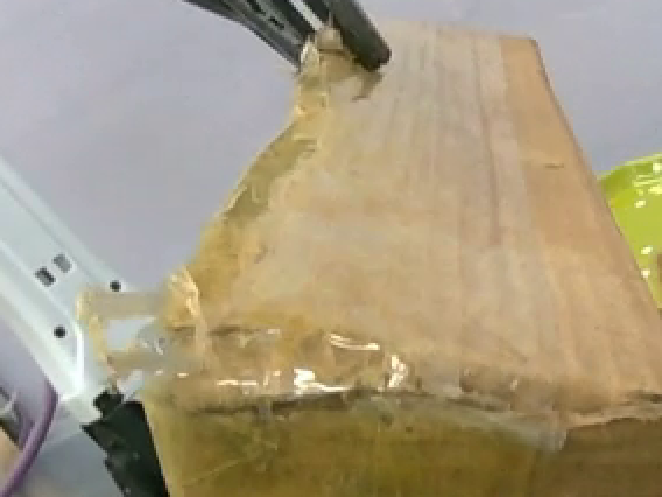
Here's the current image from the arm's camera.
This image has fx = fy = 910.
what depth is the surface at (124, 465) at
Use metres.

0.455

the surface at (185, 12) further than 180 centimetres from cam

no

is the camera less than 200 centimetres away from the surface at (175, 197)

yes

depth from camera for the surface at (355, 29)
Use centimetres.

16.0

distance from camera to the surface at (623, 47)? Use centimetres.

74.5

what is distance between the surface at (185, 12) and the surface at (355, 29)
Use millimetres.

587

